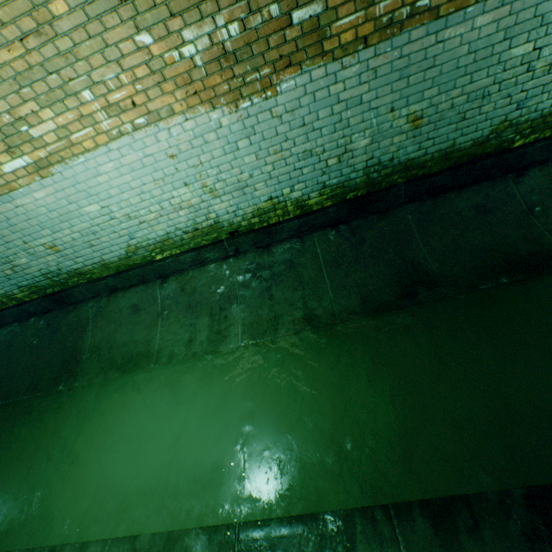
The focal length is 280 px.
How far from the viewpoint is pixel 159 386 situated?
359 cm

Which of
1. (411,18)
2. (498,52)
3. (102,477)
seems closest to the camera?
(411,18)

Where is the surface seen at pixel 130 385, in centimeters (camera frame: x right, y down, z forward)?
(-197, 149, 374)

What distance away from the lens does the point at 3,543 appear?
2914 millimetres

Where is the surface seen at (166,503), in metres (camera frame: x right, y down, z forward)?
(-1.06, 2.21, 2.68)

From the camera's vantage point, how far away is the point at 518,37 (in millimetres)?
2617

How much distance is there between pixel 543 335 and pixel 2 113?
563 cm

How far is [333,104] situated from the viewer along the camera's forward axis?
2.90 m

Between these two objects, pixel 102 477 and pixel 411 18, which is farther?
pixel 102 477

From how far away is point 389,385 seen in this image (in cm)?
275

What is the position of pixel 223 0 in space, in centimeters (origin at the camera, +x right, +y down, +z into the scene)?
(-42, -224, 224)

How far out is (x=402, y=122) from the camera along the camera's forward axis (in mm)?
3094

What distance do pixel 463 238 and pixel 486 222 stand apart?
33cm

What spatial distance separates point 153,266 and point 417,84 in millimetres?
4012

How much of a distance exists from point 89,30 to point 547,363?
4.87 meters

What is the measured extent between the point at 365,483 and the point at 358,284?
79.8 inches

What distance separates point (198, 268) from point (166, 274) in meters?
0.57

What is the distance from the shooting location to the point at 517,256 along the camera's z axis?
3.07m

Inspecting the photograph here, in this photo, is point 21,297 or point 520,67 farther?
point 21,297

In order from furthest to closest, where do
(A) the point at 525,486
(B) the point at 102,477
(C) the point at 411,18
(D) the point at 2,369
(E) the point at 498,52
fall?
(D) the point at 2,369 > (B) the point at 102,477 > (E) the point at 498,52 > (C) the point at 411,18 > (A) the point at 525,486

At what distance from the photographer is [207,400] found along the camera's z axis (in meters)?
3.25

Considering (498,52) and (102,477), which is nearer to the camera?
(498,52)

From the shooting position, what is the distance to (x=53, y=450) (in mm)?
3459
